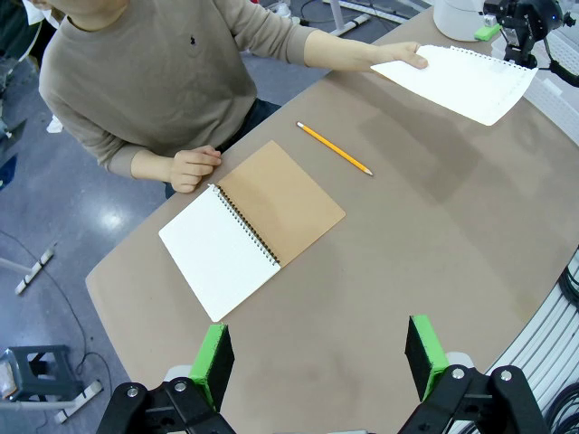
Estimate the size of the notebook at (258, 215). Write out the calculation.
Actual size: about 27.8 cm
Endpoints: (184, 277), (307, 175)
Size in pixels = sqrt((307 - 184)^2 + (277 - 175)^2) = 160 px
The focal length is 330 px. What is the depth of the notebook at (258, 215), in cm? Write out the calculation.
Depth = focal length * actual size / size in pixels = 330 * 27.8 / 160 = 57.3 cm
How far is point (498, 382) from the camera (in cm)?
7.8
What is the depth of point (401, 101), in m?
0.580
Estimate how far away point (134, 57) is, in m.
0.505
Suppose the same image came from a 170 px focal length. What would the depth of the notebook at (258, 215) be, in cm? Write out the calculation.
Depth = focal length * actual size / size in pixels = 170 * 27.8 / 160 = 29.5 cm
